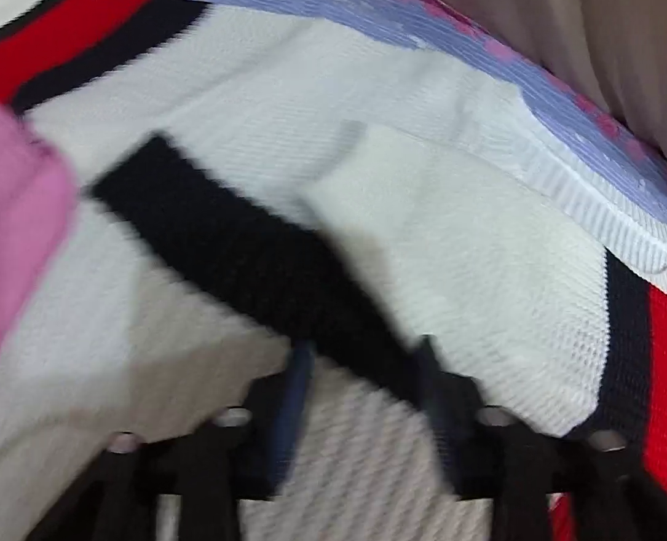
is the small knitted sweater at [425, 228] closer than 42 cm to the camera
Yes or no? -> yes
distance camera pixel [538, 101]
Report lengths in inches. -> About 11.9 in from the camera.
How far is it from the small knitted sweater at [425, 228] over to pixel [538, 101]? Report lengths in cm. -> Estimated: 24.3 cm.
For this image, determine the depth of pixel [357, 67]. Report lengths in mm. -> Somewhere near 240 mm.
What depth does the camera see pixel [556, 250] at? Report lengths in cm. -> 18.9 cm or so.
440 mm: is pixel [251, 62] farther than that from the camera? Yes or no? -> no
